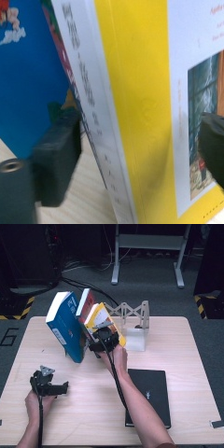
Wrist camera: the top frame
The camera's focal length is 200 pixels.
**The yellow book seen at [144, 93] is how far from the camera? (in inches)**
3.7 in

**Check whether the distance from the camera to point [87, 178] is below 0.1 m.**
no

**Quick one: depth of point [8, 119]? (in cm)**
16.1 cm

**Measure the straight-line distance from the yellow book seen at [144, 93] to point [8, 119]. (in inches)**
4.6 in

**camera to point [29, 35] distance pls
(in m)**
0.143 m

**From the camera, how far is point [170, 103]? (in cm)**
10.5 cm

